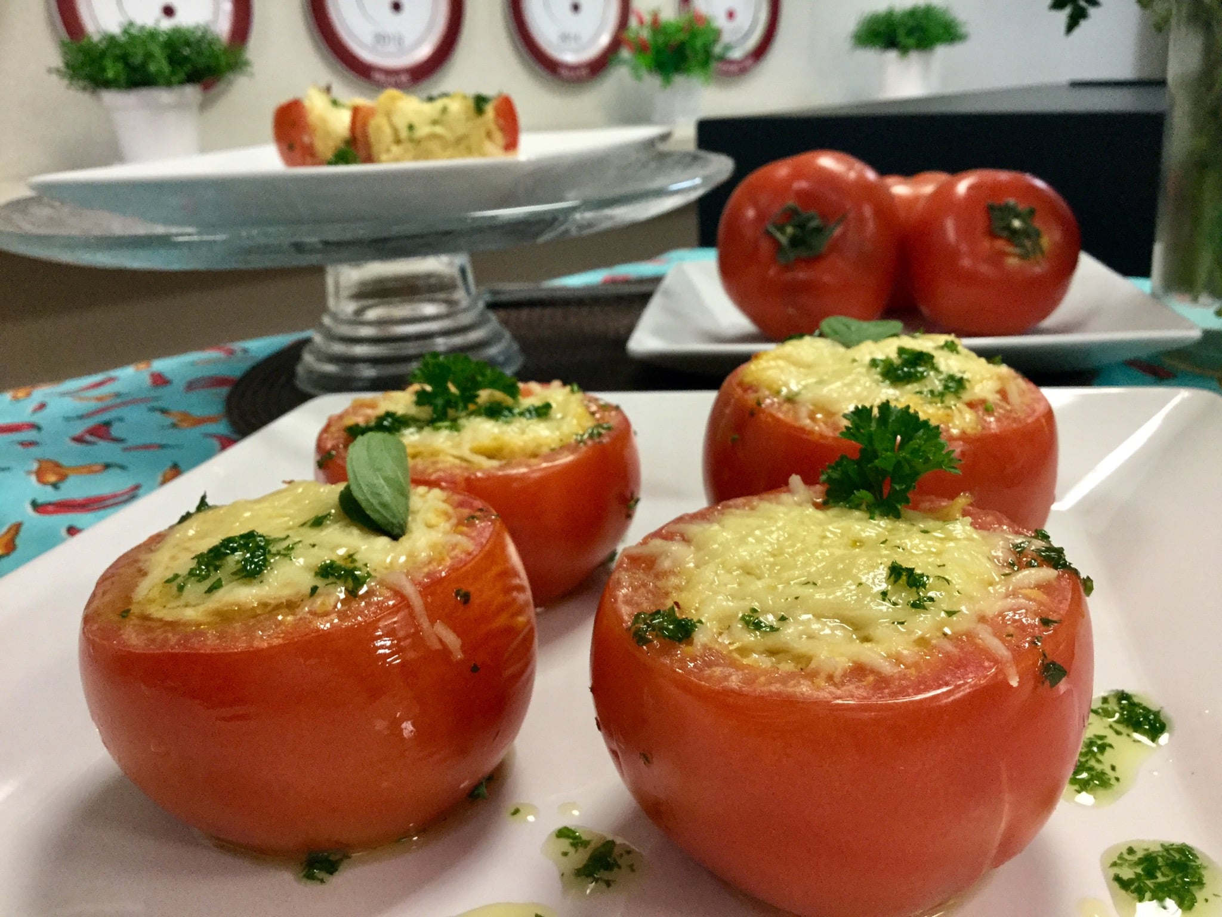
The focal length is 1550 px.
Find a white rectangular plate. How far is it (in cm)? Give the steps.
Pixel: (342, 185)
Edges: (34, 190), (665, 131)
Apparent size = sqrt((665 - 34)**2 + (190 - 131)**2) = 634 px
Physical size ~ 23.4 cm
Distance from the camera = focal length * physical size / apparent size = 1550 * 23.4 / 634 = 57.2 cm
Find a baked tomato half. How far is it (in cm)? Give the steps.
Pixel: (312, 665)
Edges: (85, 691), (531, 643)
Apparent size = sqrt((531 - 85)**2 + (691 - 643)**2) = 449 px
Physical size ~ 9.1 cm
Distance from the camera = focal length * physical size / apparent size = 1550 * 9.1 / 449 = 31.4 cm
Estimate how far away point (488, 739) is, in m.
0.329
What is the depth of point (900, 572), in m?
0.302
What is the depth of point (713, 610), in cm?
30.6
